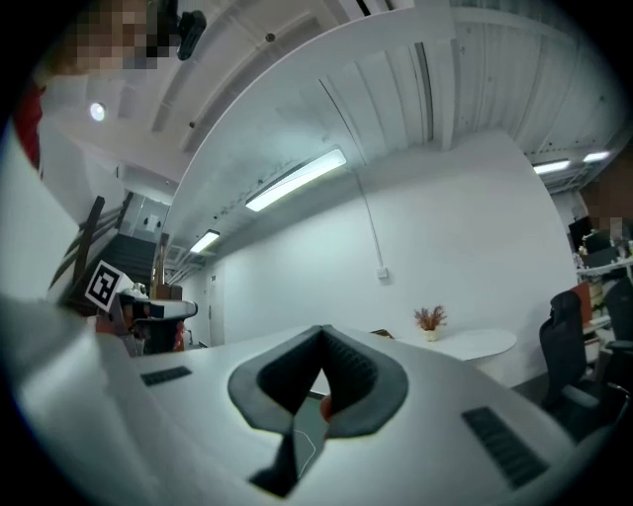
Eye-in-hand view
The image puts the spot at pixel (x=454, y=303) at a depth of 0.91m.
For the spot at pixel (x=385, y=274) versus the spot at pixel (x=222, y=222), closer to the camera is the spot at pixel (x=385, y=274).
The depth of the spot at pixel (x=454, y=290) is 0.93m.
